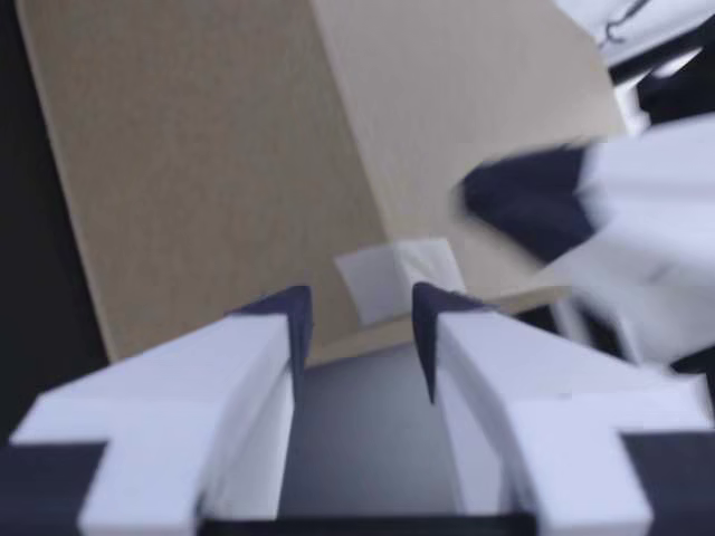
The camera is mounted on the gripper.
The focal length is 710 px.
What's the length of the vector from the surface at (x=378, y=54) to the surface at (x=449, y=245) (cm)? Return JSON.
Answer: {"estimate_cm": 6.6}
Estimate how far from the lens the surface at (x=184, y=114) is. (in cm) Return JSON.
Answer: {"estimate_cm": 23.2}
What's the 3D distance the surface at (x=304, y=171) to the surface at (x=210, y=309) (cm)? Return JSON.
Answer: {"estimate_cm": 5.6}
In this picture, how far from the camera is the surface at (x=449, y=245) (cm)? Return JSON.
Answer: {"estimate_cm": 22.3}
What depth does the camera see the surface at (x=17, y=68) at (cm)? Return JSON.
Answer: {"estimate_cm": 26.0}
